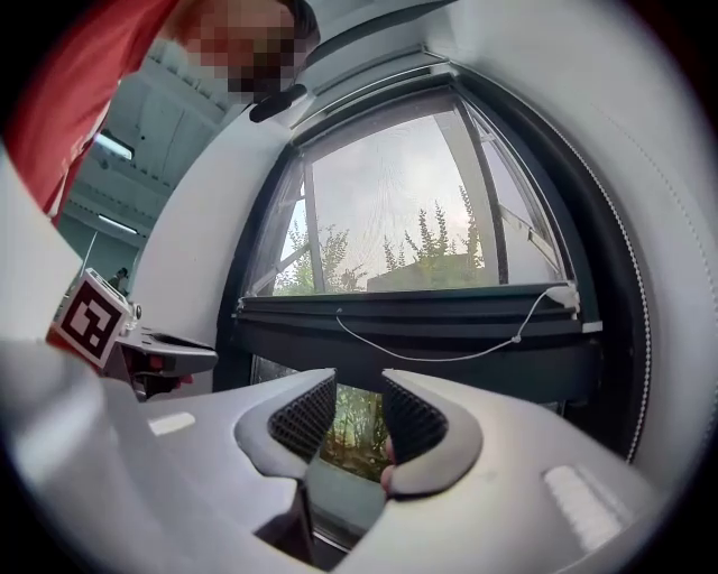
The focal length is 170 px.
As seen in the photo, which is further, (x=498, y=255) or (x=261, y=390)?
(x=498, y=255)

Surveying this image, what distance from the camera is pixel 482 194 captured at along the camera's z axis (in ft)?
1.322

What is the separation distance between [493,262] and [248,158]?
85.2 cm

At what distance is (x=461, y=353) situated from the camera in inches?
6.31

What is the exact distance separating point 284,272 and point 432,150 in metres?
0.678

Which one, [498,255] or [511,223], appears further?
[498,255]

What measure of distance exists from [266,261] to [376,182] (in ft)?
1.590

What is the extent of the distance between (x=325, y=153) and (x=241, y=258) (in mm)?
584

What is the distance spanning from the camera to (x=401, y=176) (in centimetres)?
52.8

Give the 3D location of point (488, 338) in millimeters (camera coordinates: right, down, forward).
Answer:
(139, 53, 148)

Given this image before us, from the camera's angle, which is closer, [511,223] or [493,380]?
[493,380]

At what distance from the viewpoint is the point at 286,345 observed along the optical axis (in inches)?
11.59

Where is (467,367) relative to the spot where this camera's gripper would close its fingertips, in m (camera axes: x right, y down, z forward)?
(0.127, 0.033, 0.049)

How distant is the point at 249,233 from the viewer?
1.550 feet

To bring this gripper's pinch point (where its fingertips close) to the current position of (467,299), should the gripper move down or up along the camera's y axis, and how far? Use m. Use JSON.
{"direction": "up", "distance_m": 0.039}

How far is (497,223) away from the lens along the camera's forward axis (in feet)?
1.220

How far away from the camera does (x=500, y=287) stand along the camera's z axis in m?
0.152

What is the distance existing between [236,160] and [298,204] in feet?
0.991

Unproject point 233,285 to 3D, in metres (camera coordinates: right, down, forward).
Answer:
(-0.346, -0.005, 0.430)

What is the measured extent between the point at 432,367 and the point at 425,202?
0.515m

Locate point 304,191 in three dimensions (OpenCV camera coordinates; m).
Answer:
(-0.222, -0.421, 0.678)

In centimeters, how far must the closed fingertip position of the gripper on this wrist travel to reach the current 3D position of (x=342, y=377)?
14.2

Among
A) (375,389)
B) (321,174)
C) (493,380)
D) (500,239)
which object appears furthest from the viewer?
(321,174)

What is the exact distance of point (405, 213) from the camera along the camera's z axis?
1.770 feet

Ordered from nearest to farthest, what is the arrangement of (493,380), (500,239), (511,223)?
(493,380) → (511,223) → (500,239)

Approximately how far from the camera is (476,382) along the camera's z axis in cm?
14.7

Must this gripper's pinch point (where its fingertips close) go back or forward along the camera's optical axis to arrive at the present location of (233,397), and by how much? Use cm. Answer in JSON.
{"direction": "back", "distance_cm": 5.4}
